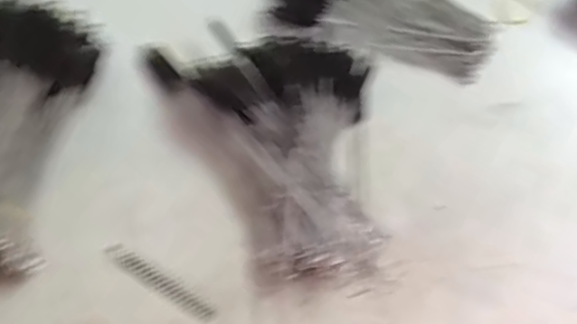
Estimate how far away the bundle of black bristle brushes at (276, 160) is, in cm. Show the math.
Endpoints: (272, 38), (272, 283)
Actual size ≈ 18.8 cm
Size in pixels = 283 - 38 = 245 px
Focal length ≈ 590 px
Distance from the camera = focal length × actual size / size in pixels = 590 × 18.8 / 245 = 45.3 cm
